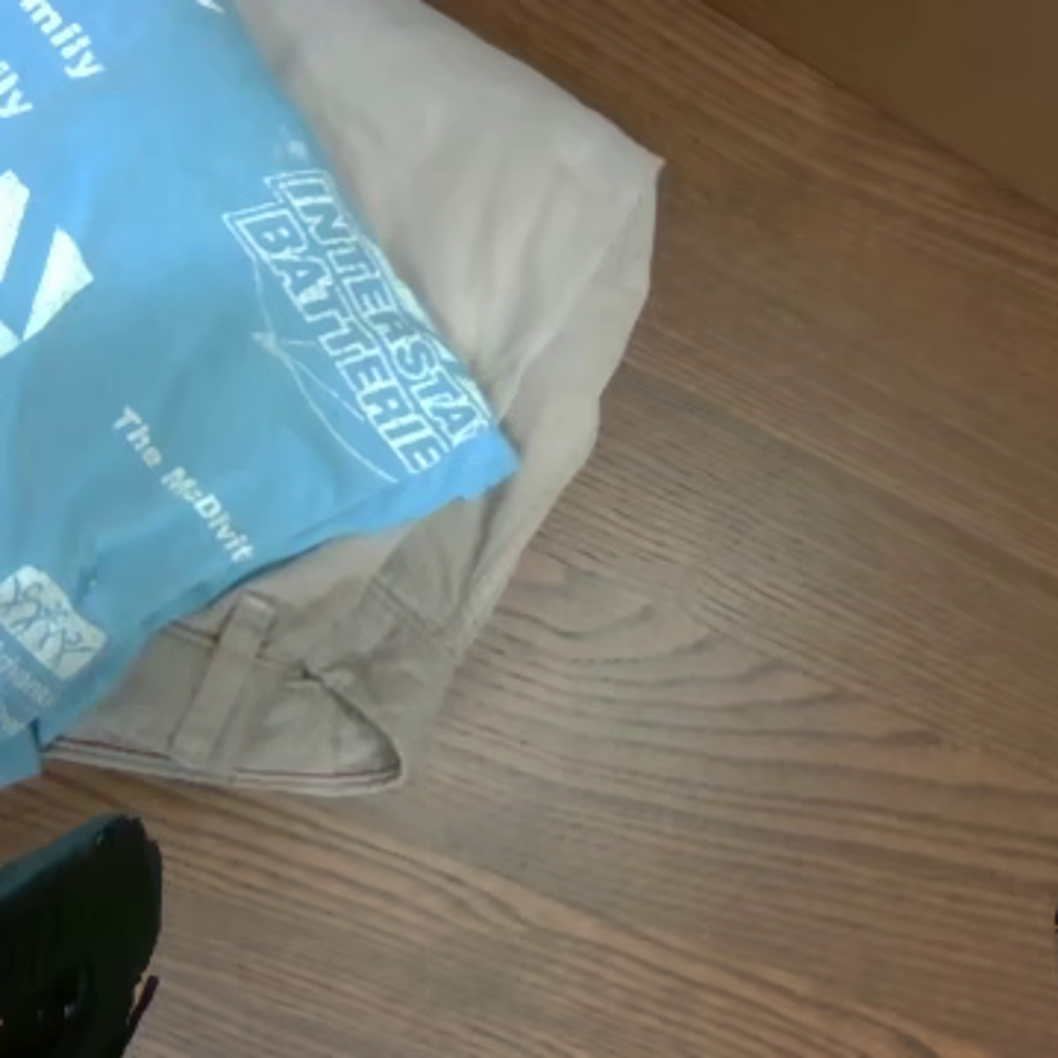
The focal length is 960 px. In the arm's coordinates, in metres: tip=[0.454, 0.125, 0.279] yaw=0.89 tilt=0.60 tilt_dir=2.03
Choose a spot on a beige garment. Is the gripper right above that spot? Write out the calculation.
Beige garment: pixel (277, 695)
Going straight down, the gripper lands at: (419, 689)
Error right in the picture: about -0.044 m
Error up in the picture: about -0.001 m
Picture right, in the arm's axes = (cos(yaw), sin(yaw)) = (cos(0.89), sin(0.89)) = (0.629, 0.777)
Picture up, in the arm's axes = (-sin(yaw), cos(yaw)) = (-0.777, 0.629)
Move = error right * picture right + error up * picture up = -0.044 * (0.629, 0.777) + (-0.001) * (-0.777, 0.629) = (-0.027, -0.035) m
New position = tip + move = (0.454, 0.125) + (-0.027, -0.035) = (0.427, 0.090) m
Length of the move = sqrt((-0.027)^2 + (-0.035)^2) = 0.044 m
Lined up (within 0.02 m)? 0.044 >= 0.02, so no
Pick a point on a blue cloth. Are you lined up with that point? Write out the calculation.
Blue cloth: pixel (69, 377)
Going straight down, the gripper lands at: (419, 689)
Error right in the picture: about -0.100 m
Error up in the picture: about 0.089 m
Picture right, in the arm's axes = (cos(yaw), sin(yaw)) = (cos(0.89), sin(0.89)) = (0.629, 0.777)
Picture up, in the arm's axes = (-sin(yaw), cos(yaw)) = (-0.777, 0.629)
Move = error right * picture right + error up * picture up = -0.100 * (0.629, 0.777) + 0.089 * (-0.777, 0.629) = (-0.132, -0.022) m
New position = tip + move = (0.454, 0.125) + (-0.132, -0.022) = (0.322, 0.103) m
Length of the move = sqrt((-0.132)^2 + (-0.022)^2) = 0.134 m
Lined up (within 0.02 m)? 0.134 >= 0.02, so no
